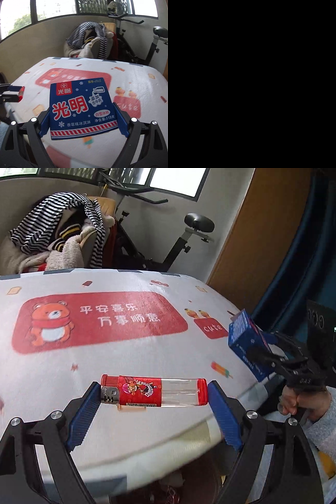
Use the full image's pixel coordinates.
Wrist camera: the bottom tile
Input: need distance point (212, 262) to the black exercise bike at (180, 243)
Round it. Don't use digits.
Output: Thirty-five centimetres
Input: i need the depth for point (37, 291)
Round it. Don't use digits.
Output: Twenty-nine centimetres
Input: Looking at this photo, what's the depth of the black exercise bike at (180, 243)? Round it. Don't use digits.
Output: Ninety-three centimetres
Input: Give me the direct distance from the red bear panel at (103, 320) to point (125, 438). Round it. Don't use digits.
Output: Twenty-two centimetres
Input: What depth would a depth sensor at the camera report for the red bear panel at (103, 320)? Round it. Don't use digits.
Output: Thirty centimetres
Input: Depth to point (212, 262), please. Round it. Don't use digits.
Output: One hundred fifteen centimetres
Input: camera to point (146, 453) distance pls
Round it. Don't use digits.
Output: Fifteen centimetres
